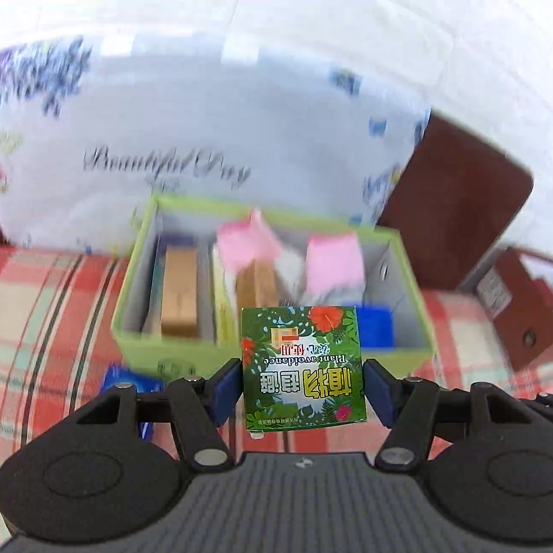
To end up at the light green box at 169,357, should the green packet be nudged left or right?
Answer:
left
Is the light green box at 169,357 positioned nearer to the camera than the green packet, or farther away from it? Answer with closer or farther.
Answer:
farther
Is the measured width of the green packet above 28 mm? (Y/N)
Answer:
Y
